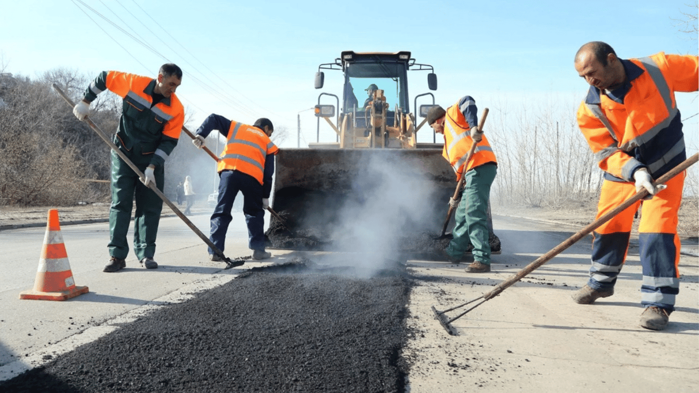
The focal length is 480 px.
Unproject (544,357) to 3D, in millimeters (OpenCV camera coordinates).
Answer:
(945, 781, 2312)

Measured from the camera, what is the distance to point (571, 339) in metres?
2.61

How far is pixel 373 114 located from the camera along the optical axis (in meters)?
7.59

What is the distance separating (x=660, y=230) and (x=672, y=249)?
0.44ft

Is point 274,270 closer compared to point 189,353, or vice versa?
point 189,353

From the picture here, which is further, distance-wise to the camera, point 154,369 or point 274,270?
point 274,270

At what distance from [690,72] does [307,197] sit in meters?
4.29

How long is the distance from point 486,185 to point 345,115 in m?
4.10

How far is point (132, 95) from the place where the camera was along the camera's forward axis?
4.39 metres

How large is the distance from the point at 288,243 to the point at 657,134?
3.76 metres

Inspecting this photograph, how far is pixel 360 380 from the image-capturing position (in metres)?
1.95

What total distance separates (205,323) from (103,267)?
2.42 metres

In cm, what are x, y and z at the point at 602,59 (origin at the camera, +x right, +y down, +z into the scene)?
(152, -83, 287)

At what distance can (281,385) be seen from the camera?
6.23 ft

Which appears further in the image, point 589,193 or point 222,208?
point 589,193

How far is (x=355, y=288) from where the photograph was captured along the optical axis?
3543mm

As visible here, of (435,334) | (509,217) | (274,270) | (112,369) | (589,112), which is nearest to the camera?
(112,369)

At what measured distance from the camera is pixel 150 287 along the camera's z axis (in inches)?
145

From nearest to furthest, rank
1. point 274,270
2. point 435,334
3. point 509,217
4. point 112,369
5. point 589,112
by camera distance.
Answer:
point 112,369 → point 435,334 → point 589,112 → point 274,270 → point 509,217

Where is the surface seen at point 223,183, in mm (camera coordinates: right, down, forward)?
(-1357, -135, 5141)

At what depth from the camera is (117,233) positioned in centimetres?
435

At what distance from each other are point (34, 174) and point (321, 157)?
41.7 ft

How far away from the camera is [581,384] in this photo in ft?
6.59
